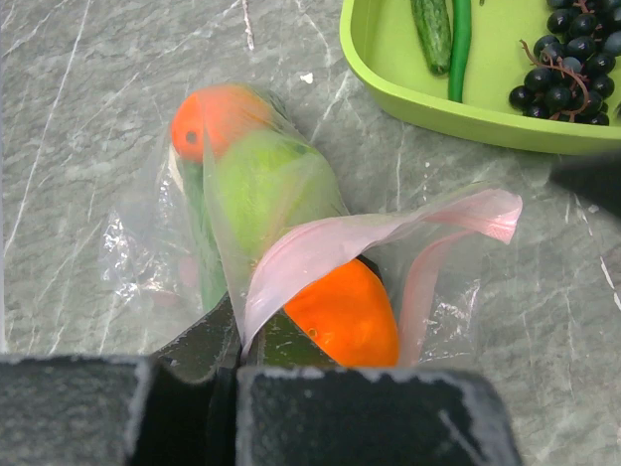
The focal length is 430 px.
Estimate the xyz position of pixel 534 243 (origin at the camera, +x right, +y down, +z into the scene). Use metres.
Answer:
(0.172, 0.009, 0.345)

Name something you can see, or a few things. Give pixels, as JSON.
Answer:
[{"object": "clear crinkly plastic bag", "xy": [143, 242]}, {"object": "pale pink zipper strip", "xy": [372, 227]}]

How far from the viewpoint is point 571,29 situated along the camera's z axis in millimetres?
351

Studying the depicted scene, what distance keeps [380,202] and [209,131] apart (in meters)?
0.168

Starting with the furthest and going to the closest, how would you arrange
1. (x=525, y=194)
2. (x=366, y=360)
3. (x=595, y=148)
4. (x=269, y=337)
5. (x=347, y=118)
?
(x=347, y=118) > (x=525, y=194) > (x=595, y=148) > (x=366, y=360) > (x=269, y=337)

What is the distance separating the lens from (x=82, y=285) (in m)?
0.373

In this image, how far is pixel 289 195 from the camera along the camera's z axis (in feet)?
0.757

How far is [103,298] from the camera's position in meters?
0.368

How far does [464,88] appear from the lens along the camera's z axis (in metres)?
0.377

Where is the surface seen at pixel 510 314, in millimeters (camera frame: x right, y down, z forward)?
(149, 61, 334)

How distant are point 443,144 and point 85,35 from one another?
0.386 m

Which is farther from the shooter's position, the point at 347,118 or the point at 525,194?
the point at 347,118

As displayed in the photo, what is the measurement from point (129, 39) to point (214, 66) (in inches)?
4.10

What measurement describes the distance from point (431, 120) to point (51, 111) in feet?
1.225

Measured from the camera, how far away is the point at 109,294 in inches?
14.50

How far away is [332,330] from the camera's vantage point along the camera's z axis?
0.631ft

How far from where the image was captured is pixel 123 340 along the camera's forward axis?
0.357m

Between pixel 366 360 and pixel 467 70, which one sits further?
pixel 467 70
